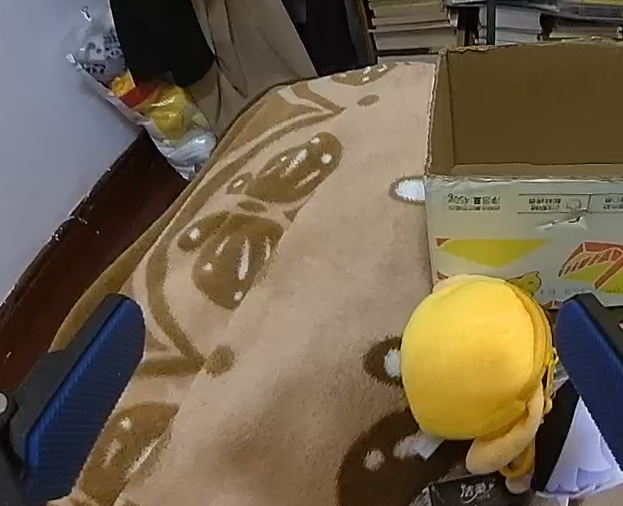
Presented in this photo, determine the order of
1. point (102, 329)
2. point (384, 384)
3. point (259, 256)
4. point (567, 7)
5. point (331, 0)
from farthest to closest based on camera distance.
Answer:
1. point (331, 0)
2. point (567, 7)
3. point (259, 256)
4. point (384, 384)
5. point (102, 329)

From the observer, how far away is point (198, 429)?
293 mm

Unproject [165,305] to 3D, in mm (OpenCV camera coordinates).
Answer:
(-119, 45, 387)

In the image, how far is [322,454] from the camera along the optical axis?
269 millimetres

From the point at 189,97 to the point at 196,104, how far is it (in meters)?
0.029

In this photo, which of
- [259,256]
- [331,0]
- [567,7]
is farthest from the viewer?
[331,0]

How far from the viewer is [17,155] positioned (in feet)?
3.063

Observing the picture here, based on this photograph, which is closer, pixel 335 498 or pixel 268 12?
pixel 335 498

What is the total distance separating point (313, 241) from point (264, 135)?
0.624 ft

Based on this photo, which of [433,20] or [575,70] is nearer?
[575,70]

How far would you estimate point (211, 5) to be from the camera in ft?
3.079

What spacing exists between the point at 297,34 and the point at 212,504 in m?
0.975

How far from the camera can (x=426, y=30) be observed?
98.6 cm

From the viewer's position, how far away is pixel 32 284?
40.08 inches

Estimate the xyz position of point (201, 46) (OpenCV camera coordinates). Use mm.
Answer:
(-245, -437, 973)

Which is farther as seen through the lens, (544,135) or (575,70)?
(544,135)

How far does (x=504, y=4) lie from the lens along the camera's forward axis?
906mm

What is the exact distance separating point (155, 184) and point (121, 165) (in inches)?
4.52

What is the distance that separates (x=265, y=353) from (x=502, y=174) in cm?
22.3

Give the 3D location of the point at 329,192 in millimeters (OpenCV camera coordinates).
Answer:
(15, -51, 410)

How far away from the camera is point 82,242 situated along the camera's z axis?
1131mm

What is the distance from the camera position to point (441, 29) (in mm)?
975

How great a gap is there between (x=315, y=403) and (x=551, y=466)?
14.2 cm
